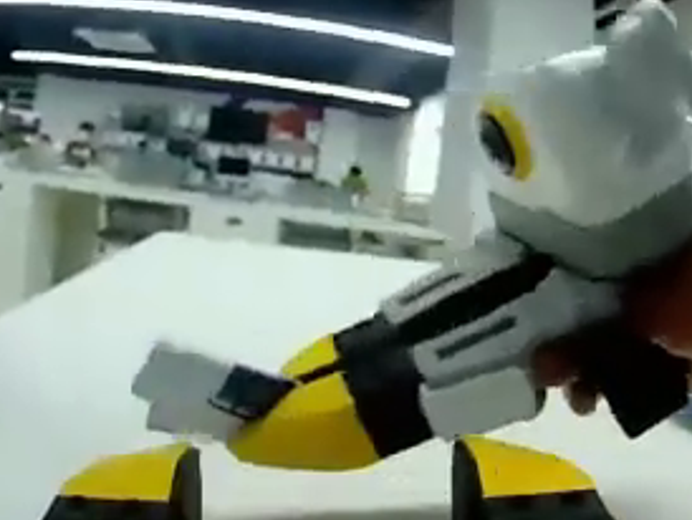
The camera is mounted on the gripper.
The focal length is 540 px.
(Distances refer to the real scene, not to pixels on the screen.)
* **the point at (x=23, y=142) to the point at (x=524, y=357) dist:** 5.240 m.
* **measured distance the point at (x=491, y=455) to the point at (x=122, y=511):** 0.075 m.
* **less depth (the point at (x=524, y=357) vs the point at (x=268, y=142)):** The point at (x=524, y=357).
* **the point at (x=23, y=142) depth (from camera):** 4.274 m.
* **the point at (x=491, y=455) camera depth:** 0.109 m.
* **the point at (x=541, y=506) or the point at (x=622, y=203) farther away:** The point at (x=622, y=203).
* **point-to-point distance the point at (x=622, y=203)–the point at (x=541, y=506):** 0.094 m.
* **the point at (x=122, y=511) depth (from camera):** 0.077 m.
